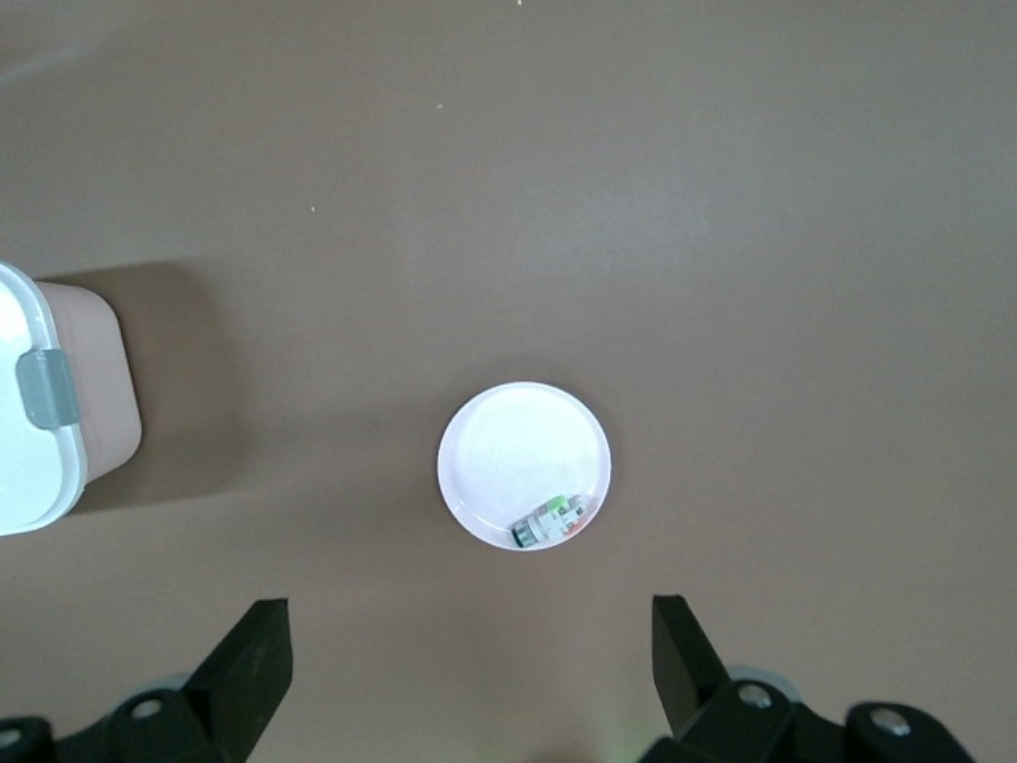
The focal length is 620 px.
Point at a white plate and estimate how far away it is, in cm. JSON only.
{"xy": [525, 444], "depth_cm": 66.3}
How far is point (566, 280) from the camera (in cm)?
64.9
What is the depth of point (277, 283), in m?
0.650
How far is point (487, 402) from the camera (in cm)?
65.3
